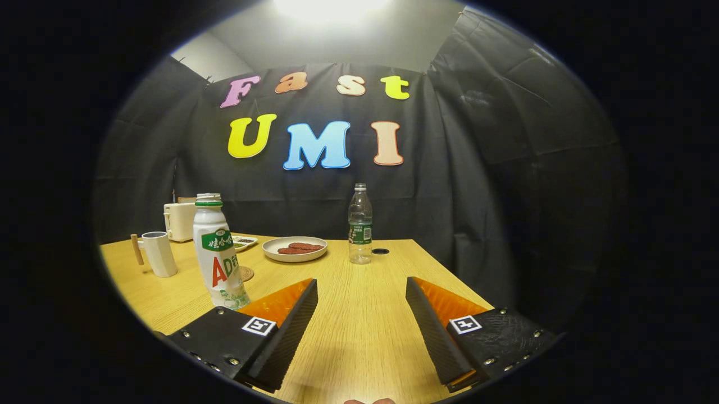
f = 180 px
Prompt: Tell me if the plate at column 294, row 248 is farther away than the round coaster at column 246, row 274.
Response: yes

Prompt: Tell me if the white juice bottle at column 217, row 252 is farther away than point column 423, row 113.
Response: no

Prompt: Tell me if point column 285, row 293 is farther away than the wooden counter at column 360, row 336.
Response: no

